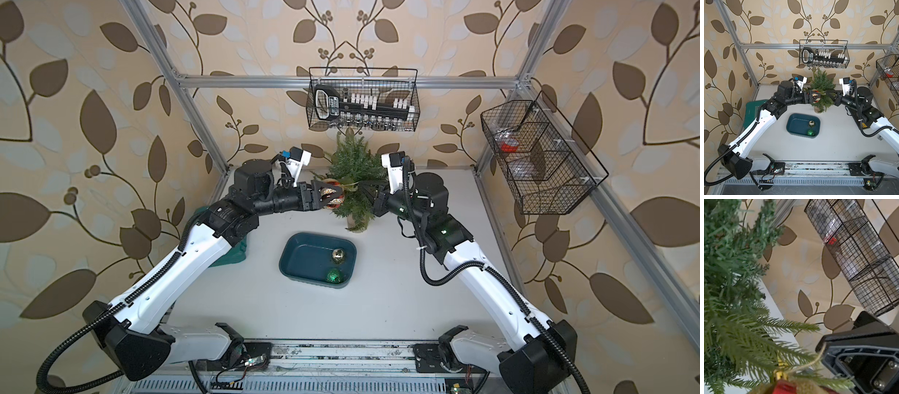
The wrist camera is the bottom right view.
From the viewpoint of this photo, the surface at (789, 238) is 80 centimetres away.
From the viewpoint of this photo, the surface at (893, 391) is 17 centimetres away.
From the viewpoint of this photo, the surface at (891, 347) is 16 centimetres away.
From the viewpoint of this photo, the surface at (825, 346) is 15 centimetres away.
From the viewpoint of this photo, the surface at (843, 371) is 17 centimetres away.
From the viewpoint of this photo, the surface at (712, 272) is 16 centimetres away.
